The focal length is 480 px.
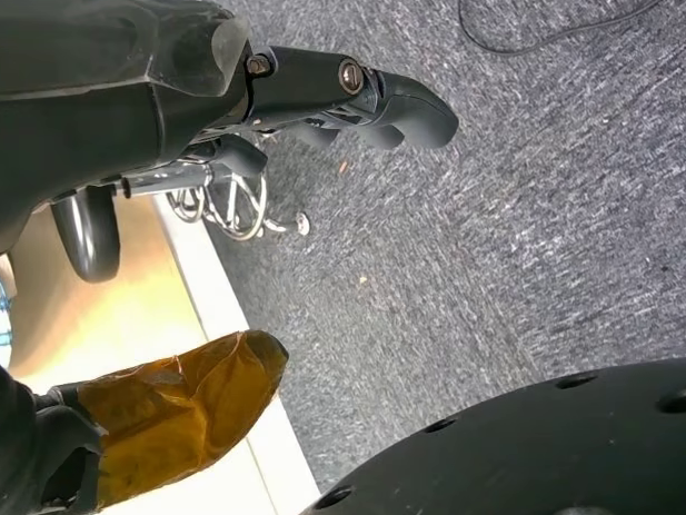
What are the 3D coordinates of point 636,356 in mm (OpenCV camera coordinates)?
(229, 78, 389)

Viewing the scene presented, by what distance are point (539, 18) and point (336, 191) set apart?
295mm

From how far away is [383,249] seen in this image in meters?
0.573

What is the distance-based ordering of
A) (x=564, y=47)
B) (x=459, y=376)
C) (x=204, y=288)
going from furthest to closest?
(x=204, y=288)
(x=459, y=376)
(x=564, y=47)

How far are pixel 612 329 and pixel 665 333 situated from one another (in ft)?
0.121

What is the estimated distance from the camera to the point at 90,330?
0.687 m

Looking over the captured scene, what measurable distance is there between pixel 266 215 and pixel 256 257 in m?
0.086

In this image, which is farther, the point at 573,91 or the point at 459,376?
the point at 459,376

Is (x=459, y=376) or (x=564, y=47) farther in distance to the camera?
(x=459, y=376)

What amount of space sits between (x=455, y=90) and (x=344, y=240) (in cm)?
23.6

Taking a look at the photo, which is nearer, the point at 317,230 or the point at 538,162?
the point at 538,162

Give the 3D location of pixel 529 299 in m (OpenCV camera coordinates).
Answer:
(0.168, 0.038, 0.447)

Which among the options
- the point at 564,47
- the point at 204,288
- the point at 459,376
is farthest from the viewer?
the point at 204,288

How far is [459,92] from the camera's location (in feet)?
1.481

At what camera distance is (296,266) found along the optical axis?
27.85 inches

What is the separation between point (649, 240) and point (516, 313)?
0.431ft

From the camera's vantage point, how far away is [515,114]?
417 mm

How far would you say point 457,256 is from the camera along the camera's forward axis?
1.628ft

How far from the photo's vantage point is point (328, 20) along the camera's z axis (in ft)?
1.821

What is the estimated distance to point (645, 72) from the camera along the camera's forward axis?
0.342m

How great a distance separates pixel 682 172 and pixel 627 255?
2.70 inches

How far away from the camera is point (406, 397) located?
0.602m

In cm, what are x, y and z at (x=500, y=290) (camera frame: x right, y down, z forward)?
(14.9, 3.2, 46.7)
